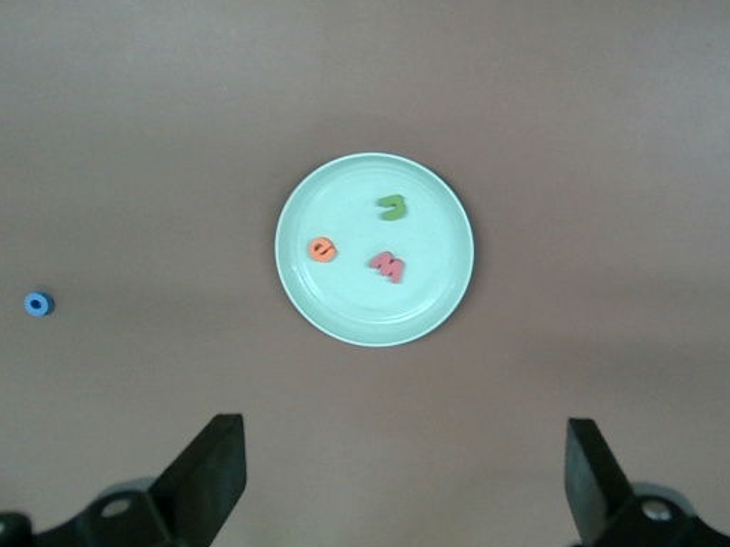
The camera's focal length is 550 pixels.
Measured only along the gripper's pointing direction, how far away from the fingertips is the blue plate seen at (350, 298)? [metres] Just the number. 0.411
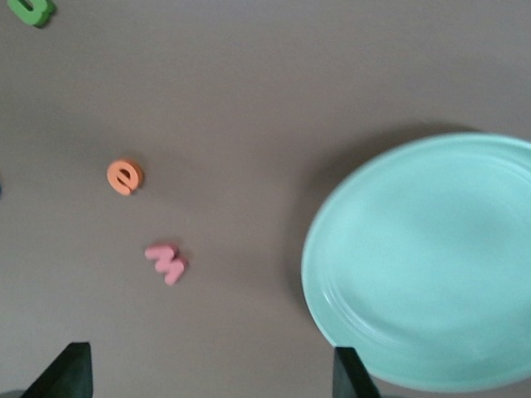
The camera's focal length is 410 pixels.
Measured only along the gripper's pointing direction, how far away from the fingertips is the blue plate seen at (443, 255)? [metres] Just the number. 0.132
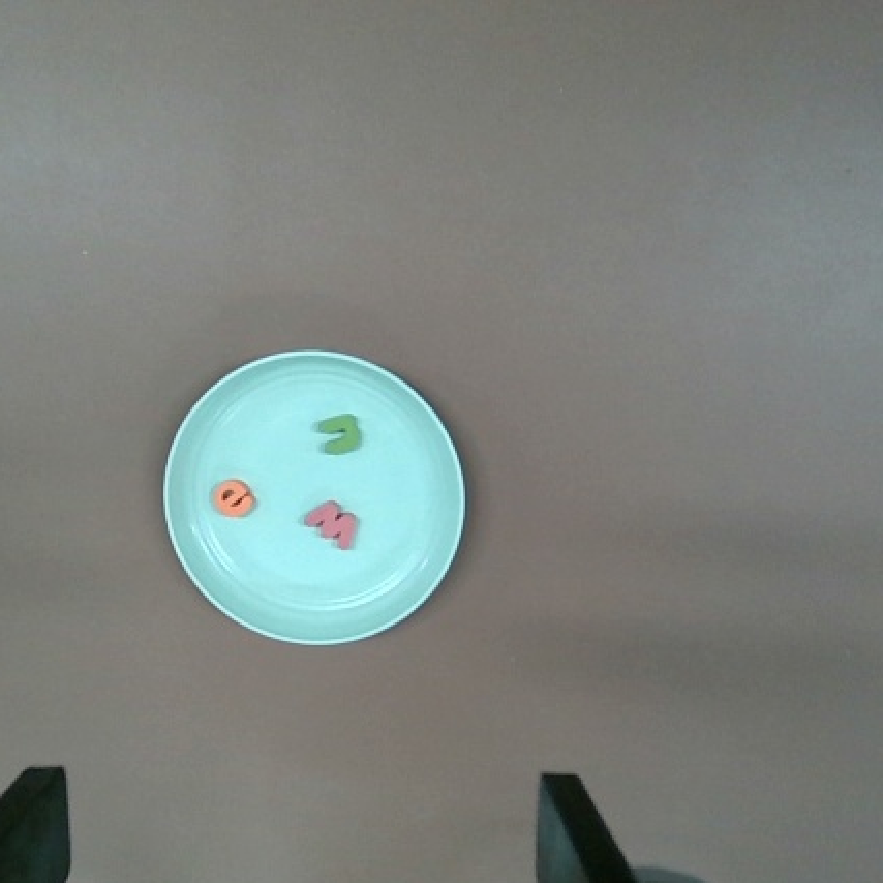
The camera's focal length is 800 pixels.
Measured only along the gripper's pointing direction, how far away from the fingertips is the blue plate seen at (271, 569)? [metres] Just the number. 0.396
